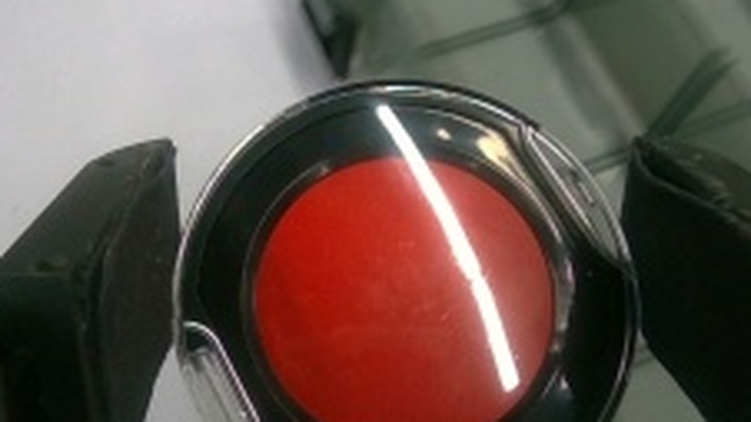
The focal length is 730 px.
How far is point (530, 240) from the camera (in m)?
0.087
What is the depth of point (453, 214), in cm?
8.8
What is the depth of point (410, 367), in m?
0.084
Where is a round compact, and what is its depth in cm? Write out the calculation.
Position in the image: (410, 297)
Opposite edges: (177, 309), (636, 309)
Size in the image = 636 - 177 = 459 px
Real size ~ 5.5 cm
Depth = focal length * real size / size in the image = 730 * 5.5 / 459 = 8.7 cm
